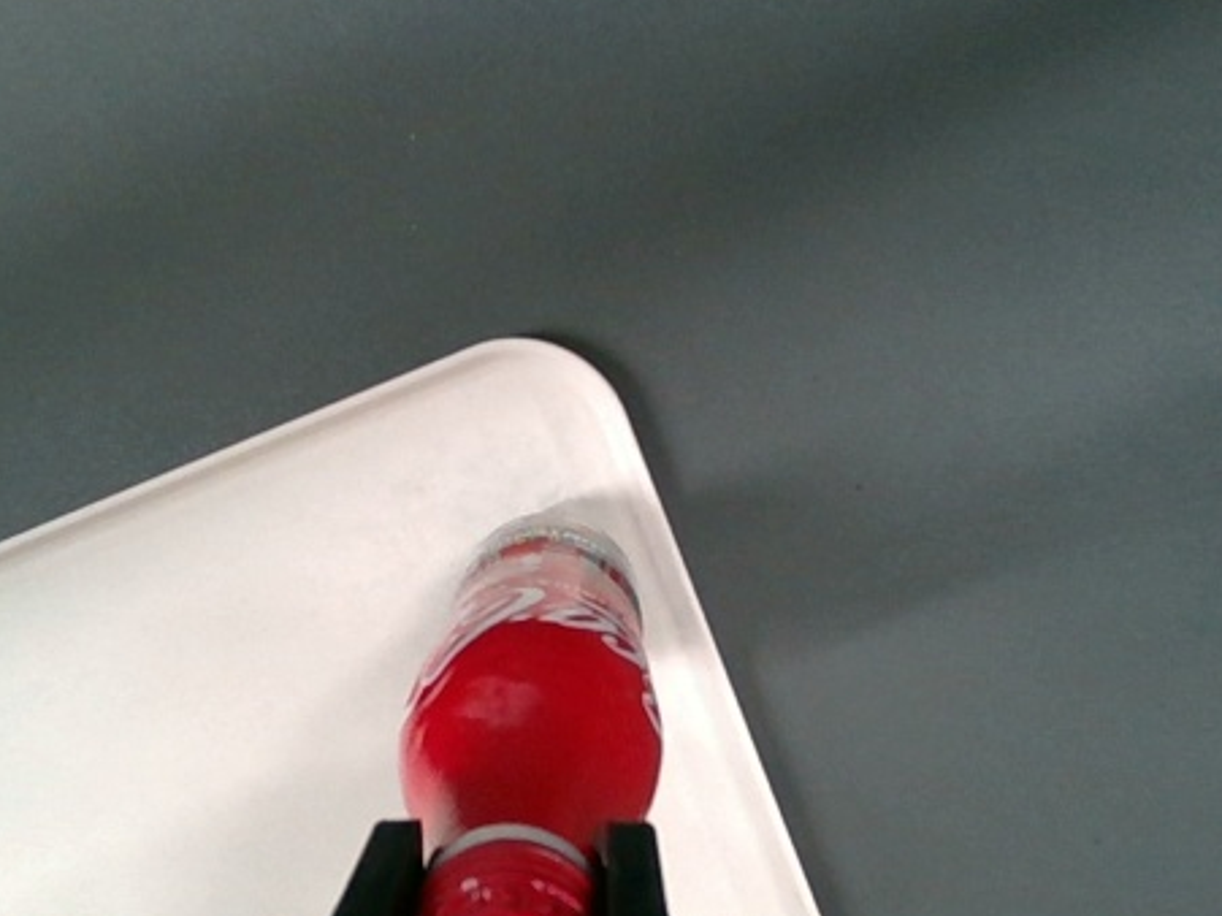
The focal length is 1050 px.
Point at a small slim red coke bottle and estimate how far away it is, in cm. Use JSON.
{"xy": [527, 716], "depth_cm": 17.9}
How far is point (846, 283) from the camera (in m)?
0.302
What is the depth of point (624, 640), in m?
0.213
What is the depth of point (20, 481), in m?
0.320
